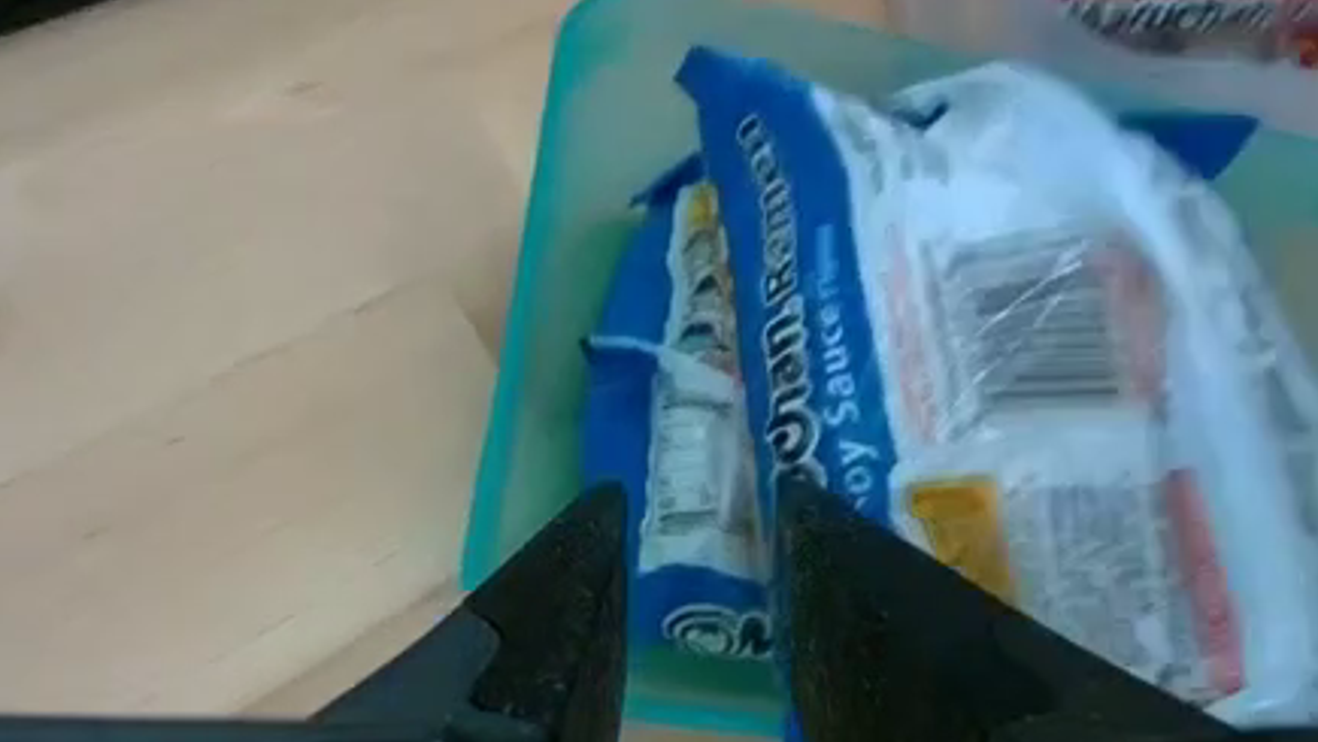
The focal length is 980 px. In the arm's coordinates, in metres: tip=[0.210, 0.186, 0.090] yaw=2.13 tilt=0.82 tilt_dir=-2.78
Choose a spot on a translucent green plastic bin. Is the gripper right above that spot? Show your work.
Translucent green plastic bin: at (522, 401)
Spot straight below the gripper: (557, 650)
Offset right in the picture ≈ -0.011 m
Offset up in the picture ≈ 0.049 m
Picture right, in the arm's axes = (cos(yaw), sin(yaw)) = (cos(2.13), sin(2.13)) = (-0.531, 0.848)
Picture up, in the arm's axes = (-sin(yaw), cos(yaw)) = (-0.848, -0.531)
Move = offset right × picture right + offset up × picture up = -0.011 × (-0.531, 0.848) + 0.049 × (-0.848, -0.531) = (-0.036, -0.035) m
Goal = tip + move = (0.210, 0.186) + (-0.036, -0.035) = (0.174, 0.151) m
Distance to move = √((-0.036)² + (-0.035)²) = 0.050 m
Lined up (within 0.02 m)? 0.050 ≥ 0.02, so no
